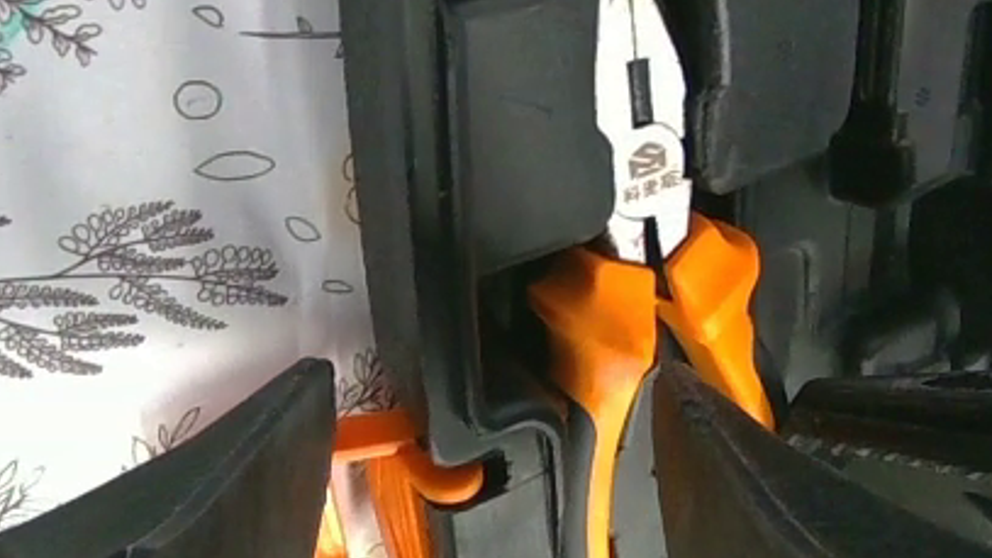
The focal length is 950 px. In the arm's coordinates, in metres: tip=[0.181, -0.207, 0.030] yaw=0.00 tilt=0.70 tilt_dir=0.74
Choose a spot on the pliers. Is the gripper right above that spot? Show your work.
Pliers: at (666, 264)
Spot straight below the gripper: (489, 376)
Gap right in the image: about 0.032 m
Gap up in the image: about 0.013 m
Image right, in the arm's axes = (cos(yaw), sin(yaw)) = (cos(0.00), sin(0.00)) = (1.000, 0.000)
Image up, in the arm's axes = (-sin(yaw), cos(yaw)) = (0.000, 1.000)
Move = gap right * image right + gap up * image up = 0.032 * (1.000, 0.000) + 0.013 * (0.000, 1.000) = (0.032, 0.013) m
New position = tip + move = (0.181, -0.207) + (0.032, 0.013) = (0.213, -0.194) m
Distance to move = sqrt(0.032^2 + 0.013^2) = 0.035 m
Lined up (within 0.02 m)? 0.035 >= 0.02, so no
